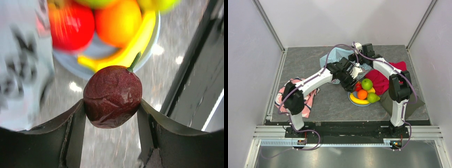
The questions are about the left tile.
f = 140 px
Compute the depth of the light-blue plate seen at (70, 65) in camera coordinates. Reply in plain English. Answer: The z-distance from the camera to the light-blue plate seen at (70, 65) is 23.3 centimetres.
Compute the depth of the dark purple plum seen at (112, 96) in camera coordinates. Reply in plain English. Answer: The z-distance from the camera to the dark purple plum seen at (112, 96) is 12.0 centimetres.
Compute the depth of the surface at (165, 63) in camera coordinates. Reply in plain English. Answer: The z-distance from the camera to the surface at (165, 63) is 30.0 centimetres.
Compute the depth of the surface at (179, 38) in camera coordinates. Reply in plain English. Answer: The z-distance from the camera to the surface at (179, 38) is 29.2 centimetres.
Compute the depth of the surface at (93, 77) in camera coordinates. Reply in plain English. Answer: The z-distance from the camera to the surface at (93, 77) is 13.4 centimetres.
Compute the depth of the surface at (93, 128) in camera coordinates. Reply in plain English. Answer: The z-distance from the camera to the surface at (93, 128) is 30.3 centimetres.
